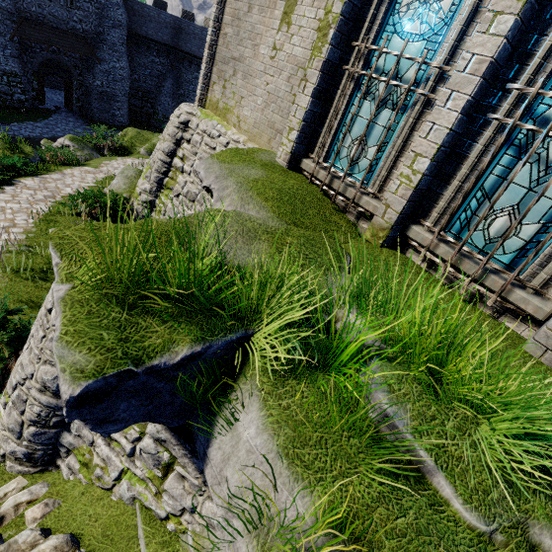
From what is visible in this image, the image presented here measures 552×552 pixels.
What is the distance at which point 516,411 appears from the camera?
8.67 feet

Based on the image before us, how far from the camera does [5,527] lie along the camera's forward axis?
407 cm

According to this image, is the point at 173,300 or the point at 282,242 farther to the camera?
the point at 282,242

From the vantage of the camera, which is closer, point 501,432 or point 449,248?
point 501,432

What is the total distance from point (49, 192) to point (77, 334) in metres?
12.7

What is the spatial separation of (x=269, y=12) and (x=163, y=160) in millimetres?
5381

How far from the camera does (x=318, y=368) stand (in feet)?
9.59

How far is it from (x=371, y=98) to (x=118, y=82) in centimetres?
3198

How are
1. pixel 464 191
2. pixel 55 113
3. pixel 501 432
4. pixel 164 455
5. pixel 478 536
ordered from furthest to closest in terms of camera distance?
1. pixel 55 113
2. pixel 464 191
3. pixel 164 455
4. pixel 501 432
5. pixel 478 536

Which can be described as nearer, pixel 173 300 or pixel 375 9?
pixel 173 300

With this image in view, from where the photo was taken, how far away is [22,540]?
148 inches

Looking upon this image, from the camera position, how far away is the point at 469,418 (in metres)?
2.87

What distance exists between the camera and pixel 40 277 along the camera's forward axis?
7852 mm

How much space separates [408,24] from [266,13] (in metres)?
3.99

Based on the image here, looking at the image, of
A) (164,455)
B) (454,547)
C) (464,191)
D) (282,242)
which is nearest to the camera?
(454,547)

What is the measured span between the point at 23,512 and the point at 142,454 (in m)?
2.12

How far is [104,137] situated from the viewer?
1916cm

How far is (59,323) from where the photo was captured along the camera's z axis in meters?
2.32

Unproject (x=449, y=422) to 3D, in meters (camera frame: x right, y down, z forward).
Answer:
(1.48, 1.24, 2.80)

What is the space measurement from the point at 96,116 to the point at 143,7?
435 inches

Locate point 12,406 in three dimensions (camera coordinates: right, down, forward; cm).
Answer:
(-372, 182, 442)

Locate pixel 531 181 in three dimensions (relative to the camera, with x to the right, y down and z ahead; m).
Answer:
(3.72, -1.39, 4.65)

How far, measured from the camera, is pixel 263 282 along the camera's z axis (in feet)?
10.9
